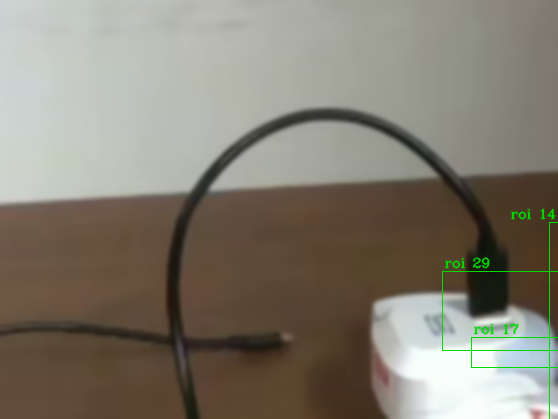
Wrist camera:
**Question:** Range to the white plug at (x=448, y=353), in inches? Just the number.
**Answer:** 13.7

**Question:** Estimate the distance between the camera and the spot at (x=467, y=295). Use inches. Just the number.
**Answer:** 14.5

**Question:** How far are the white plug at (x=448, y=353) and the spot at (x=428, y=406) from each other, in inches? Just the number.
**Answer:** 0.9

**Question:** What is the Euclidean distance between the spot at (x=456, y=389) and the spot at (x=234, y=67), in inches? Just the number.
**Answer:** 12.5

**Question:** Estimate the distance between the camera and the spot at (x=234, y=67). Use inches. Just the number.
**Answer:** 23.7

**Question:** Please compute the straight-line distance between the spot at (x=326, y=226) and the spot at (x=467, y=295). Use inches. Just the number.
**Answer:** 8.8

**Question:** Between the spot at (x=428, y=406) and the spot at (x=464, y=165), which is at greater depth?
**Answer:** spot at (x=464, y=165)

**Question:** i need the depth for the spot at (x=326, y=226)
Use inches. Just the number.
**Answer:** 23.0

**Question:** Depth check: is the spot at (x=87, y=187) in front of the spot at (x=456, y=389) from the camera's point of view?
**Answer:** No

